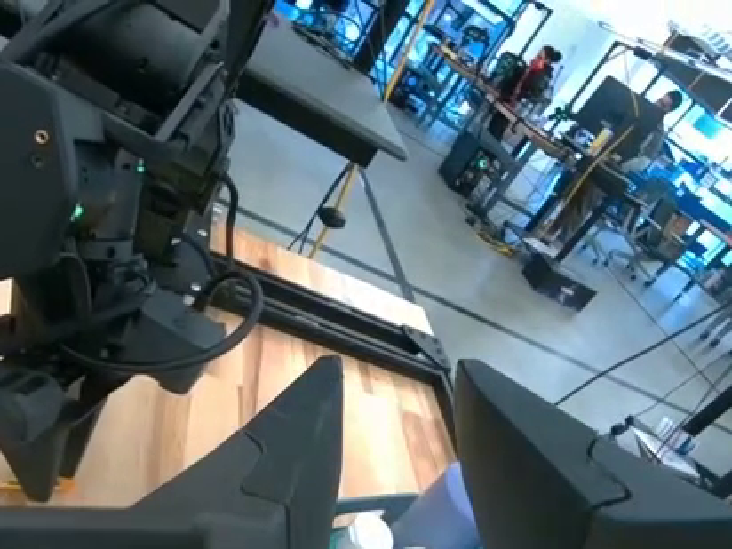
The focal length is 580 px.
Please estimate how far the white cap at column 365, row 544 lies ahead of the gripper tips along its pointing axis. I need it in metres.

0.164 m

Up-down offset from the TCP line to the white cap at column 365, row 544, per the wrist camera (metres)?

down 0.175 m

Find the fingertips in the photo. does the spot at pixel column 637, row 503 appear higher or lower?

lower

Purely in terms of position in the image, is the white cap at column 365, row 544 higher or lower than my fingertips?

lower

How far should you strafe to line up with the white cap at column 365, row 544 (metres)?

left 0.005 m

